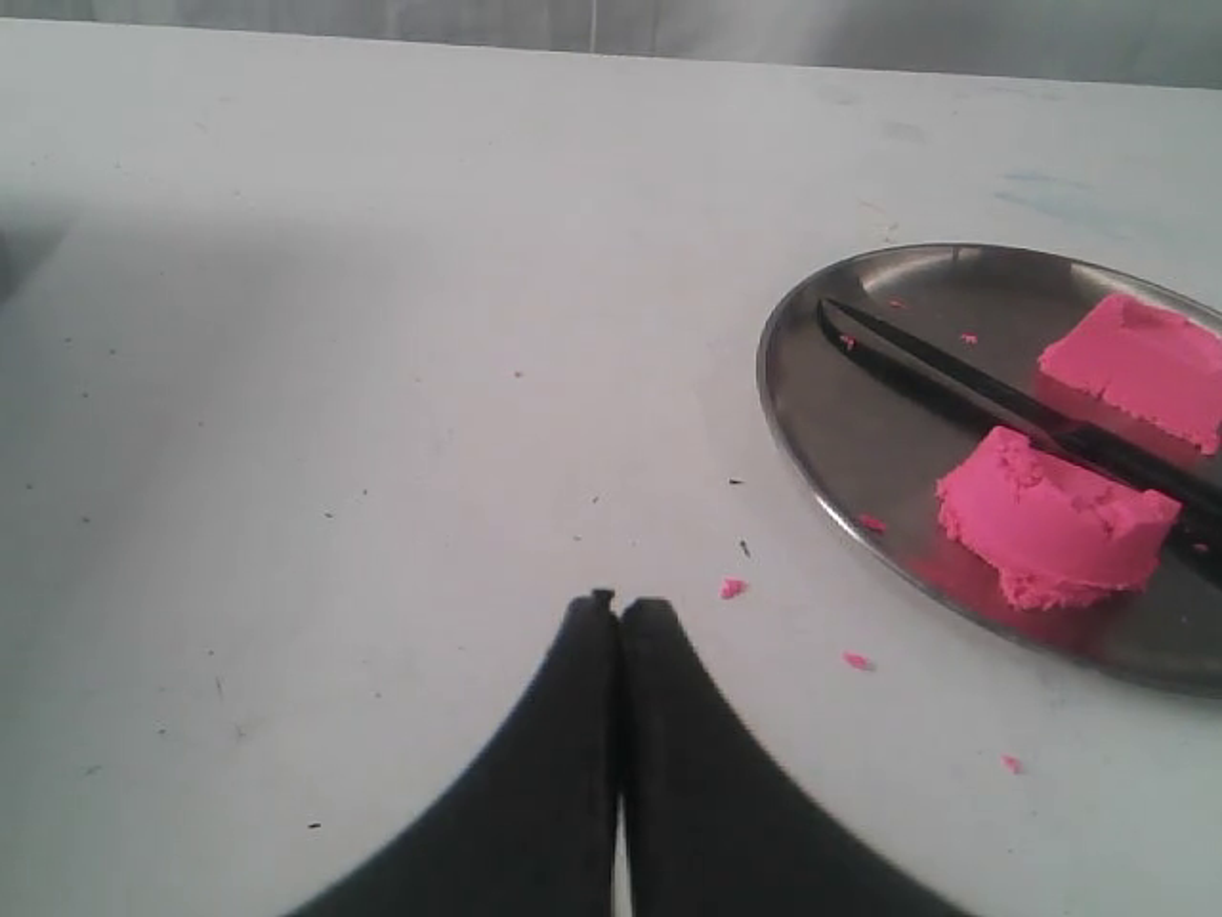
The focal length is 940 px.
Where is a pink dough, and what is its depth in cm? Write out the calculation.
Position in the image: (1066, 535)
Edge pixels: (1012, 604), (1072, 464)
Size in pixels = sqrt((1072 - 1012)^2 + (604 - 464)^2) = 152 px
True size ≈ 5.4 cm
Depth = focal length * true size / size in pixels = 940 * 5.4 / 152 = 33.4 cm
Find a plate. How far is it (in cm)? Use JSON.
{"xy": [871, 449], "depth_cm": 36.9}
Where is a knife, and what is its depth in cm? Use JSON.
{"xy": [936, 373], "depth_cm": 41.5}
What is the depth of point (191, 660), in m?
0.266
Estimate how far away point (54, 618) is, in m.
0.272
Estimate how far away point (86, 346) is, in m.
0.371
